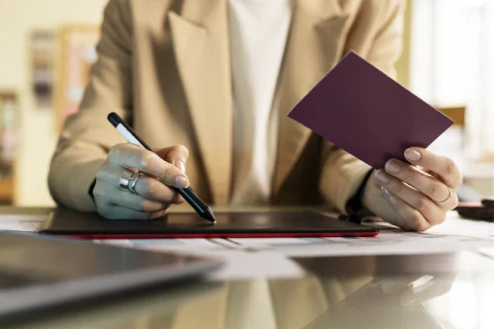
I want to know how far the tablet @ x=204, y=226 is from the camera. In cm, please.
I'd say 70.5 cm.
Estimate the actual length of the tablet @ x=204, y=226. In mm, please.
I'd say 270 mm.
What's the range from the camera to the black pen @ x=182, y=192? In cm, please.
Looks like 76.1 cm.
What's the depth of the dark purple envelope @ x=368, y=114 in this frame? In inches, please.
28.6 in.
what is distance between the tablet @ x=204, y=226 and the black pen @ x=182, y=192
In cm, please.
Around 6.6 cm, point to point.
